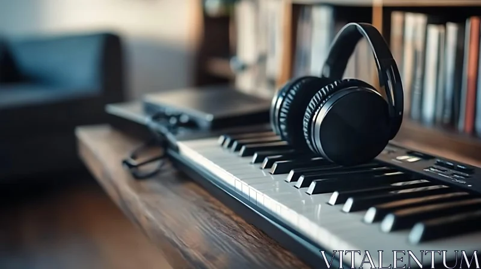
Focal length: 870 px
Which one is more distant from the lens: the surface at 430,14 or the surface at 326,218? Format: JSON Answer: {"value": "surface at 430,14"}
Which one is more distant from the lens: the surface at 413,20 or the headphone ear cup at 320,102? Format: JSON Answer: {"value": "surface at 413,20"}
So how far is the surface at 413,20 from the headphone ear cup at 320,102 (m)? Format: JSON Answer: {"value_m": 0.433}
How far is it from the surface at 326,218 over to the surface at 374,119 (m)? Format: JSON Answer: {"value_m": 0.144}
Work out how far the surface at 374,119 is from the camera's viewpoint. (in m) Format: JSON Answer: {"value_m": 0.884}
